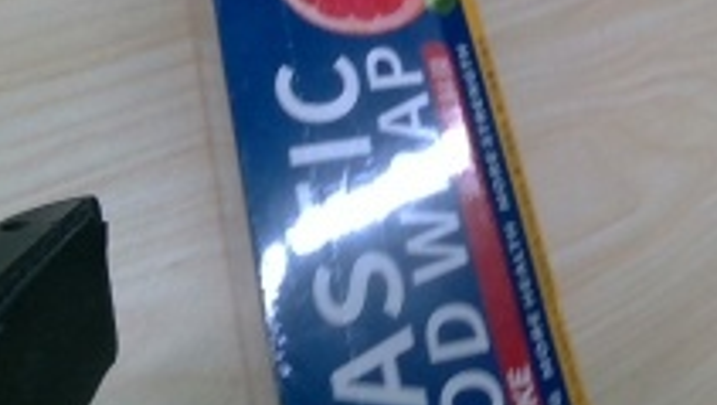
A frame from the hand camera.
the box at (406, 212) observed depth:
12cm
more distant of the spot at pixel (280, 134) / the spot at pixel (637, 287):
The spot at pixel (637, 287)
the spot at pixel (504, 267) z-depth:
12cm
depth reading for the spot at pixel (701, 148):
21cm
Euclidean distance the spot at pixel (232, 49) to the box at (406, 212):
4cm
